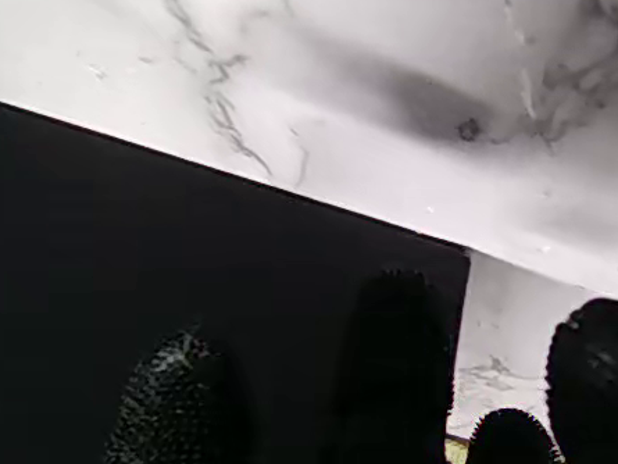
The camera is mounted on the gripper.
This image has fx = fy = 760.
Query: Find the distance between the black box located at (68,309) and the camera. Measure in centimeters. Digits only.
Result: 18.9
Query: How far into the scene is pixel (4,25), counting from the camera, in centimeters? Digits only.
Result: 17.5
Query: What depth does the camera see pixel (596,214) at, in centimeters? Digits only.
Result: 18.0
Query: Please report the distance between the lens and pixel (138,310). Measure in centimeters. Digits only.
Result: 19.2
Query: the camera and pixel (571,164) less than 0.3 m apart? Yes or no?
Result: yes
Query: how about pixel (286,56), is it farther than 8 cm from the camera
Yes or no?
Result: yes
